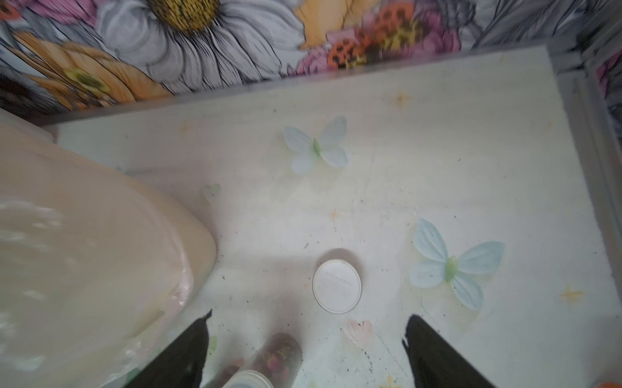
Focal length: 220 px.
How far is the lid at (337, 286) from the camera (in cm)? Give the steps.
Actual size ≈ 6.5 cm
Edges: (312, 286), (361, 286)
Size in the image = 361 - 312 = 49 px
Depth = focal length · actual size / size in the image = 220 · 6.5 / 49 = 29.2 cm
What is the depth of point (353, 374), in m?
0.28
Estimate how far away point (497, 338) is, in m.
0.26
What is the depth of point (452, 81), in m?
0.34
